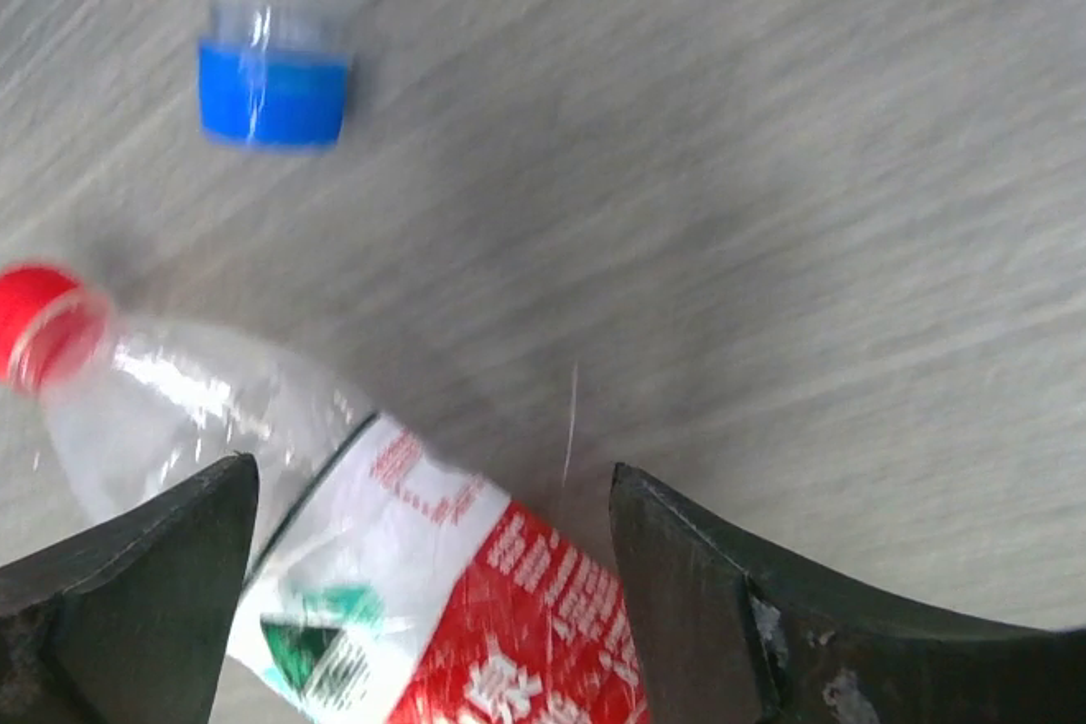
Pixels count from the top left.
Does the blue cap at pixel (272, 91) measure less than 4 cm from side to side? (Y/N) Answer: Y
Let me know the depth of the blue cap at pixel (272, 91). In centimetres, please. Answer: about 13.7 cm
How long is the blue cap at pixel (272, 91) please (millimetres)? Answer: about 29 mm
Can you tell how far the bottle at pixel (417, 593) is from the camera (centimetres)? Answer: about 13.9 cm
